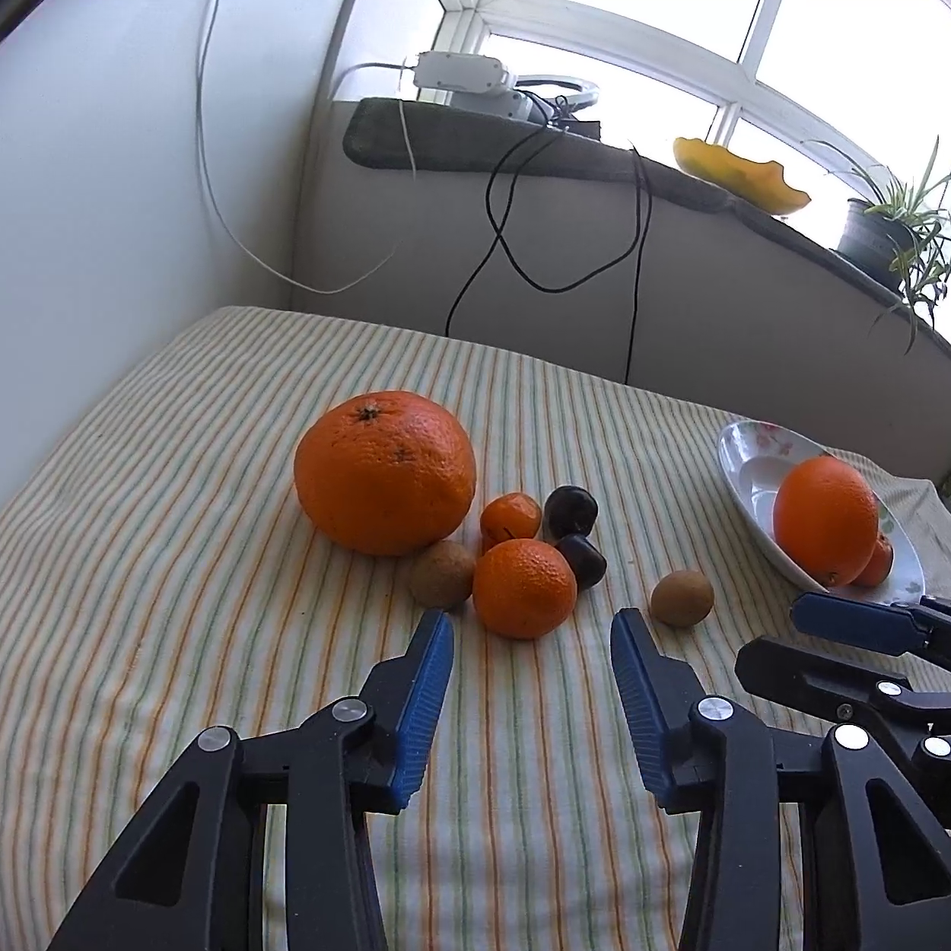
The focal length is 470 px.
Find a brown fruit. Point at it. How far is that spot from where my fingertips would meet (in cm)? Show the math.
Where the fingertips would meet: pixel (532, 623), depth: about 13.1 cm
Brown fruit: pixel (683, 597), depth: about 18.9 cm
Forward = object depth - fingertip depth = 18.9 - 13.1 = 5.8 cm
Right of the fingertips: about 6.4 cm
Down from the fingertips: about 0.6 cm
Distance = sqrt(forward^2 + right^2 + down^2) = sqrt(5.8^2 + 6.4^2 + 0.6^2) = 8.7 cm
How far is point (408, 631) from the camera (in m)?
0.16
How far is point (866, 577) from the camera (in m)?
0.24
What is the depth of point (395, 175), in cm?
38.7
